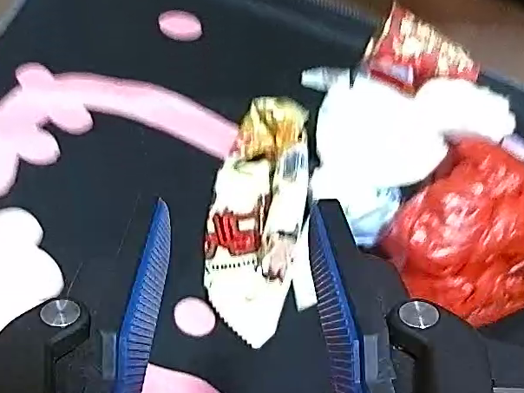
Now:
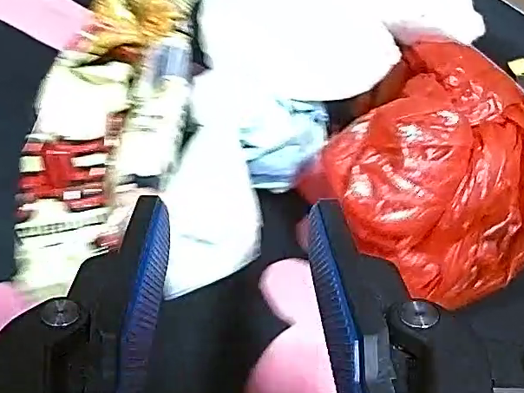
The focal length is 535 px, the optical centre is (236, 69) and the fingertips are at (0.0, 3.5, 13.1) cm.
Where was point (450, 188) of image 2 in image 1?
[478, 233]
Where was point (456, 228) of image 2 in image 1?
[482, 261]
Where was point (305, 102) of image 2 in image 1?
[386, 187]
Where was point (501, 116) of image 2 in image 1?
[517, 188]
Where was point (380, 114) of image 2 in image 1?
[432, 189]
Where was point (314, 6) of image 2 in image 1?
[389, 121]
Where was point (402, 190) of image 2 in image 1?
[446, 235]
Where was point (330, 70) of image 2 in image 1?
[399, 161]
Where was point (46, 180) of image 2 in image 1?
[221, 236]
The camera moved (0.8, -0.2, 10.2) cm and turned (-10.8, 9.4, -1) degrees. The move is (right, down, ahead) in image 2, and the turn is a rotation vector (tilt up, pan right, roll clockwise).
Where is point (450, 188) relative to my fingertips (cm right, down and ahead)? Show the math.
In image 1: (478, 233)
Lens distortion: too large to triangulate
Depth by eye ≈ 15.8 cm
Right of the camera ≈ 6.8 cm
Down from the camera ≈ 3.8 cm
Offset = (right, down, depth) - fingertips = (6.8, 3.8, 15.8) - (0.0, 3.5, 13.1) = (6.8, 0.3, 2.7) cm
Between the fingers? no
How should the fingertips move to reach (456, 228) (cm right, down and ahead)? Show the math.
In image 1: (482, 261)
Lens distortion: too large to triangulate
Depth by eye ≈ 15.9 cm
Right of the camera ≈ 7.2 cm
Down from the camera ≈ 5.2 cm
Offset = (right, down, depth) - fingertips = (7.2, 5.2, 15.9) - (0.0, 3.5, 13.1) = (7.2, 1.7, 2.8) cm
Between the fingers? no
